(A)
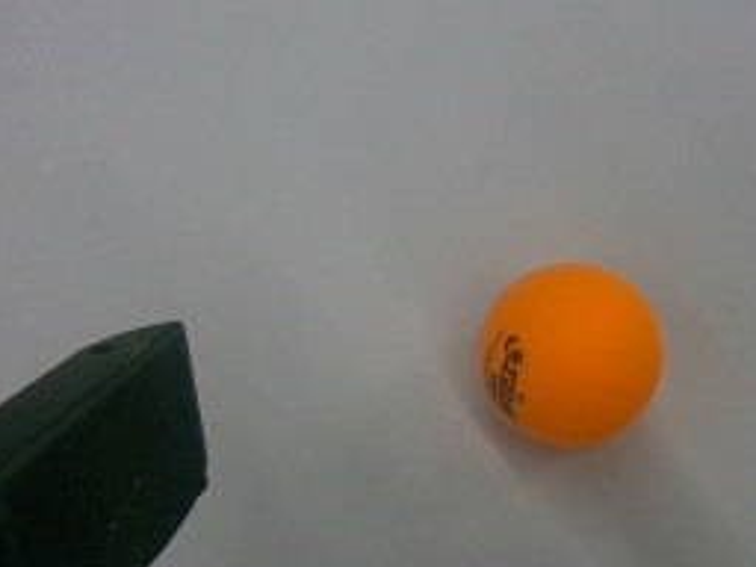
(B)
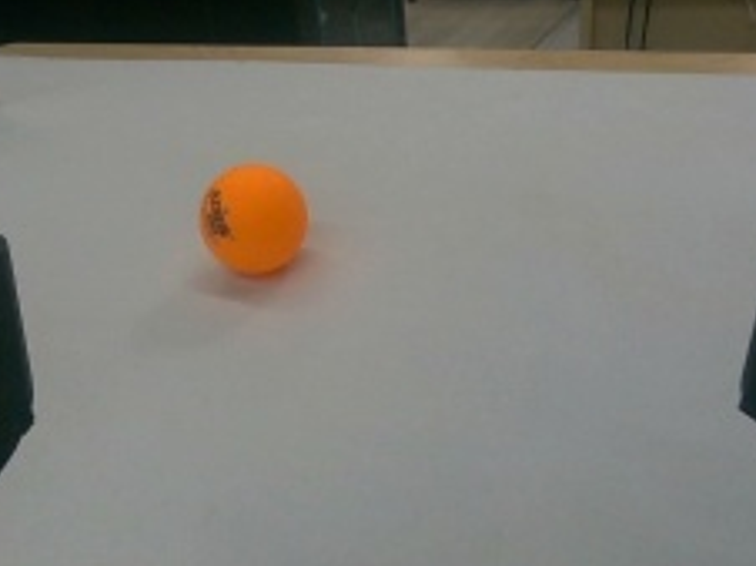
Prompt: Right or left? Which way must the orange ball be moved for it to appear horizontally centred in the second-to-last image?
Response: left

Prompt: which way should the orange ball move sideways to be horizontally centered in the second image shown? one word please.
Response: right

